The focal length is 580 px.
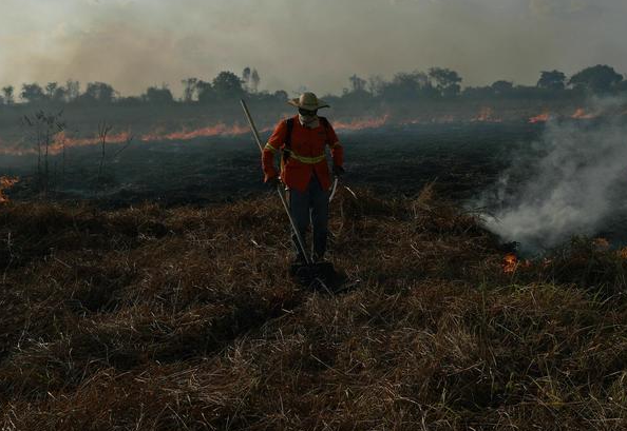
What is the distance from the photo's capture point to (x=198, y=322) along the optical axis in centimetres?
491

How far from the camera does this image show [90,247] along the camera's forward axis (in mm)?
7676

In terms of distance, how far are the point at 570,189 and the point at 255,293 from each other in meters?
13.1

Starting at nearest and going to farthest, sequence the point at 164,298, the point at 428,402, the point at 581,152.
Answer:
the point at 428,402, the point at 164,298, the point at 581,152

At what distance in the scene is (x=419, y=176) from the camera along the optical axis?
2240cm

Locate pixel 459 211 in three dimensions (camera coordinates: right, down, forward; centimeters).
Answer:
(233, -8, 929)

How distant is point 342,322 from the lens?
16.1 feet

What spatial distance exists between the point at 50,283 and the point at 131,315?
1.45 meters

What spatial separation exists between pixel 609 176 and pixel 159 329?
57.0ft

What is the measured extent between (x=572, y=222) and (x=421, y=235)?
15.3ft

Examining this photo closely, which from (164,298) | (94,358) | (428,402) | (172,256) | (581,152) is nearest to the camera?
(428,402)

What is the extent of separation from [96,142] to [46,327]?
144 feet

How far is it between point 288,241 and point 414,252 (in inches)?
70.0

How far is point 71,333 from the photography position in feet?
15.8

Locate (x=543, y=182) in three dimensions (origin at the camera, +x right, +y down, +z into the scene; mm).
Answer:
(7274, -1068, 18395)

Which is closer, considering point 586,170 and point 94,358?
point 94,358

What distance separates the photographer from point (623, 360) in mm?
4029

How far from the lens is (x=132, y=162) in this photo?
93.7 feet

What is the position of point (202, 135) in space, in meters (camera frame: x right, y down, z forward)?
(-10.06, -7.28, 51.47)

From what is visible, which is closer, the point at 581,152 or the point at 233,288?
the point at 233,288

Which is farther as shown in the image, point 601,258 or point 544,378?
point 601,258

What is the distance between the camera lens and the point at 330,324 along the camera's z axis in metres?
4.90

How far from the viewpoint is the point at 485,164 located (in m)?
25.9
